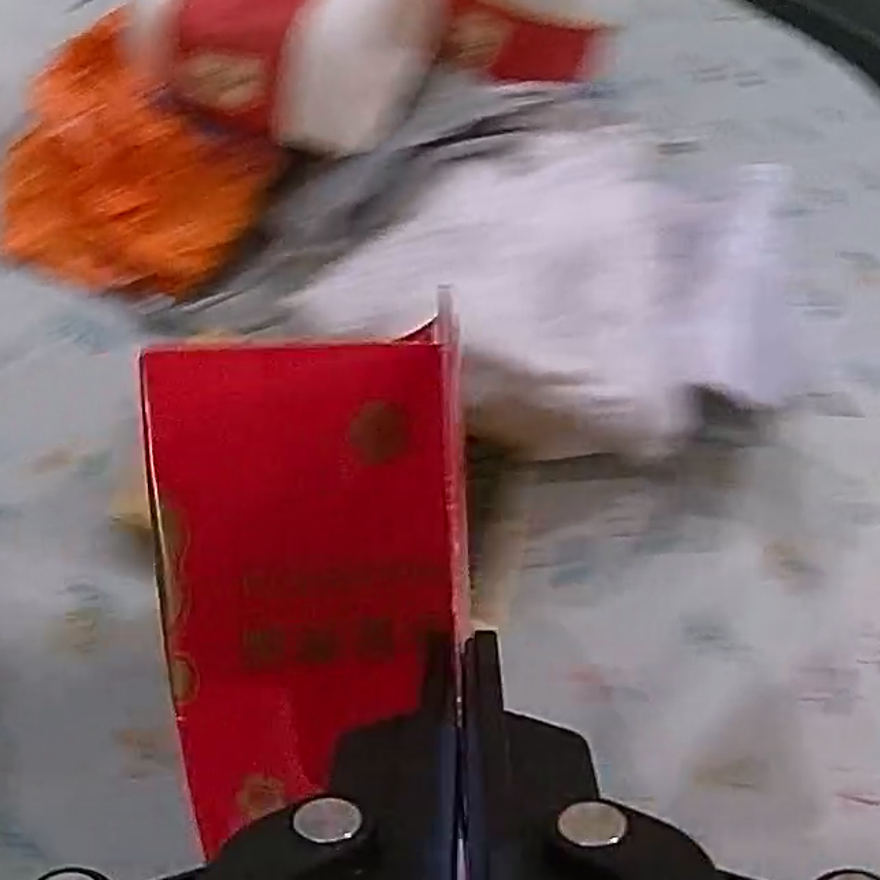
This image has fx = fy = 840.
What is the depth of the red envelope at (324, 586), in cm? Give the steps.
Physical span ≈ 4.7 cm
Edges: (162, 604), (465, 572)
Span in the image = √((465 - 162)² + (604 - 572)²) = 305 px
Depth = focal length × physical span / span in the image = 840 × 4.7 / 305 = 12.9 cm
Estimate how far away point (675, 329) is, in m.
0.22
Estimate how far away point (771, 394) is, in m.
0.25
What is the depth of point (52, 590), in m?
0.19
